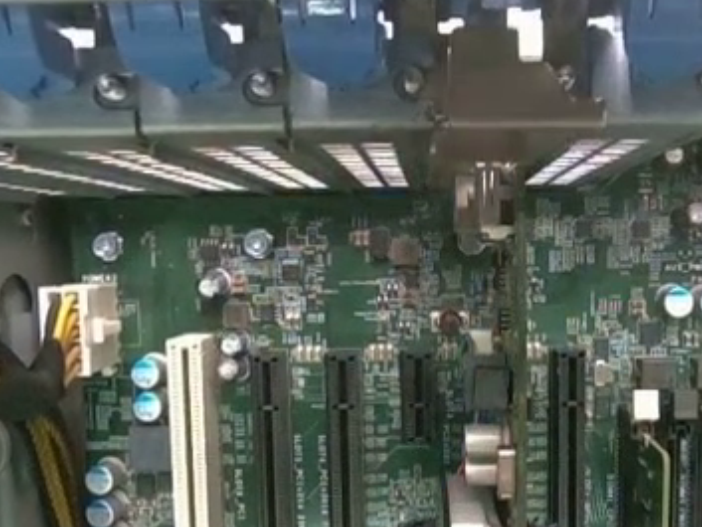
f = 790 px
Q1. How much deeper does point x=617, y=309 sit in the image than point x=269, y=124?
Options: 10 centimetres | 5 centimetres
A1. 10 centimetres

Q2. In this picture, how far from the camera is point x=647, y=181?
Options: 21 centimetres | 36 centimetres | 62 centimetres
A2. 21 centimetres

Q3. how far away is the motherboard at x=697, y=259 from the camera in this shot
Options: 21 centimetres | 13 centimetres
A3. 21 centimetres

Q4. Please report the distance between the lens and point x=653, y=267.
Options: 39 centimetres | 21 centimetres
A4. 21 centimetres

